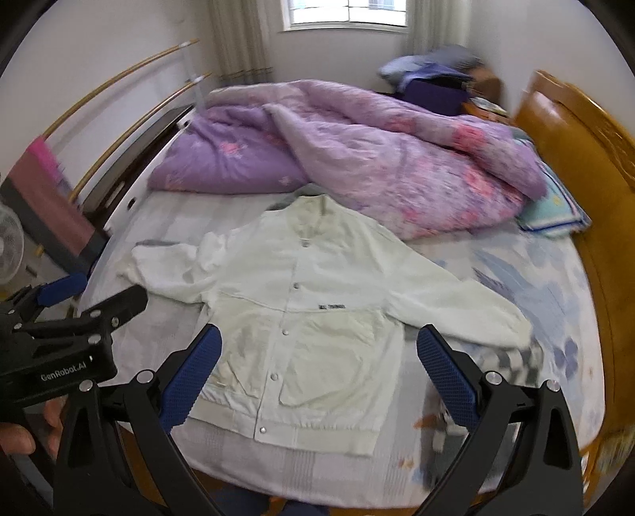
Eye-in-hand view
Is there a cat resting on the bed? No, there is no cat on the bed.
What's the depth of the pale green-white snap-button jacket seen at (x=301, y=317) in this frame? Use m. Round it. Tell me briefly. I'd estimate 0.60 meters.
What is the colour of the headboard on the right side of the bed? The headboard is a golden brown.
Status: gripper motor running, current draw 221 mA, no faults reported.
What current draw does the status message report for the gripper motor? 221 mA
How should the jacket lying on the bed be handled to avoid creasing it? Lift it gently and keep it smooth.
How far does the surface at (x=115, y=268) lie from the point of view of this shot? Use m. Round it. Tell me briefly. The depth is 0.70 meters.
